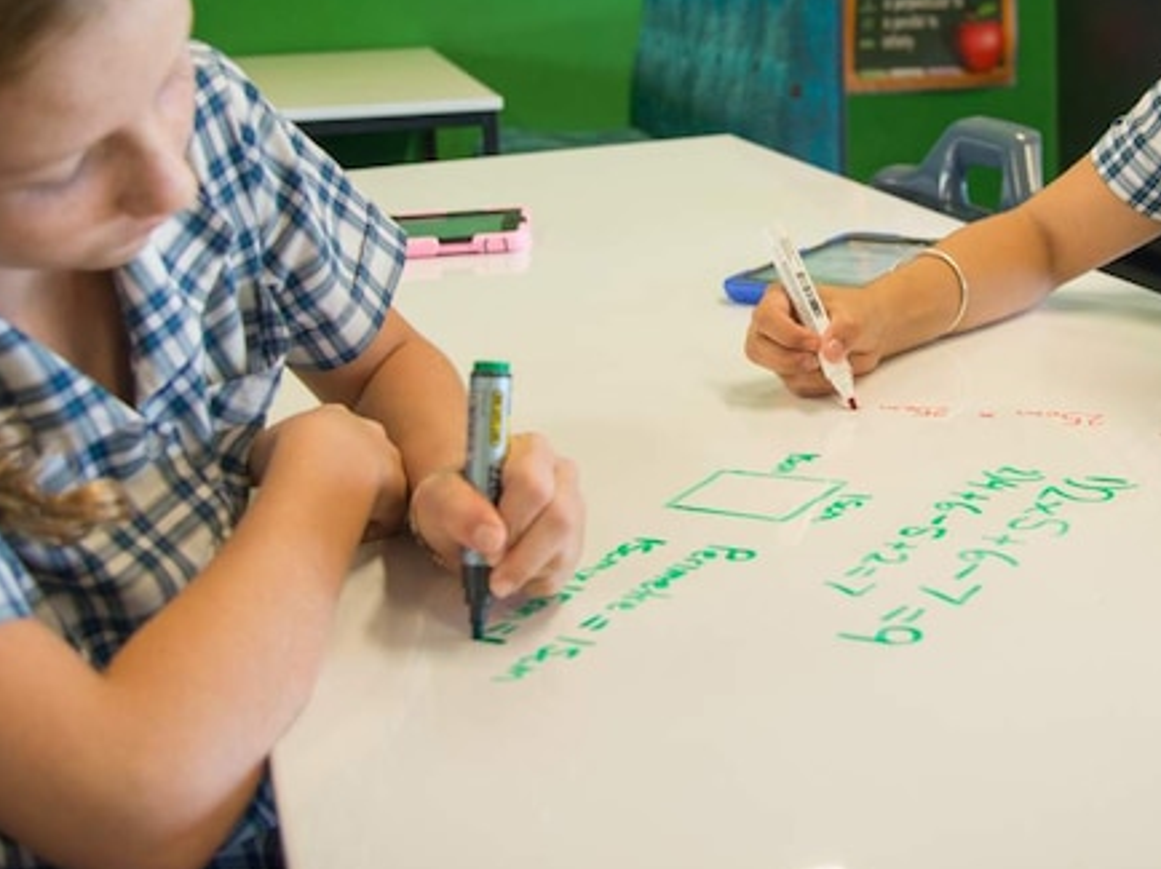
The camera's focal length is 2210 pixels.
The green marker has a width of 0.6 inches.
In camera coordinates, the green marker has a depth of 40.4 inches.
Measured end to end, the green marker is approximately 5.1 inches.
